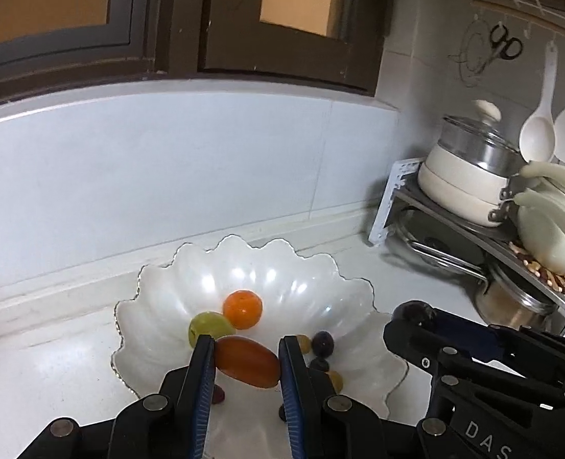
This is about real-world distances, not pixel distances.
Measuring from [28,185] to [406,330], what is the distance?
0.340m

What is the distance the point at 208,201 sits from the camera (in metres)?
0.386

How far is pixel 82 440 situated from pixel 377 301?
0.439m

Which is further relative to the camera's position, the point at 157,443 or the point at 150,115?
the point at 150,115

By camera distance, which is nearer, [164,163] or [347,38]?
[164,163]

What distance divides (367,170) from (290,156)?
191mm

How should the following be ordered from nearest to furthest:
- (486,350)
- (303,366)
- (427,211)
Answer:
(303,366) < (486,350) < (427,211)

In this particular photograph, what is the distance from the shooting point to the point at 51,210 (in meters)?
0.262

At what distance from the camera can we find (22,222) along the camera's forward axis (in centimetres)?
24.3

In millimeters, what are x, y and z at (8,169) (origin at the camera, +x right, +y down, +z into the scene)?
(-256, -68, 212)

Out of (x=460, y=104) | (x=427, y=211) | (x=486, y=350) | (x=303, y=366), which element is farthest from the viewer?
(x=460, y=104)

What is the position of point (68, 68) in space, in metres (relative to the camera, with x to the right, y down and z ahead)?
(-0.262, -0.218, 0.295)

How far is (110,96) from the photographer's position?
25.2 centimetres

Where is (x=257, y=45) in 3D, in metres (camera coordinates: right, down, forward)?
(-0.027, -0.256, 0.380)

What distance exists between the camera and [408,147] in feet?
1.965

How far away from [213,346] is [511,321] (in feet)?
1.664

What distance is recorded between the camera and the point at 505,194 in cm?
40.5

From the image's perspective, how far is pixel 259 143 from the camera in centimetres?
39.0

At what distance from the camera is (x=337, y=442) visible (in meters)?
0.065

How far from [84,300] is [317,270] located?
0.963ft

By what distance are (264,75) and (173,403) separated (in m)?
0.434

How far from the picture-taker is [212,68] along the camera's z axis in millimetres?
364

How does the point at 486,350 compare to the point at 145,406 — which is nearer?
the point at 145,406
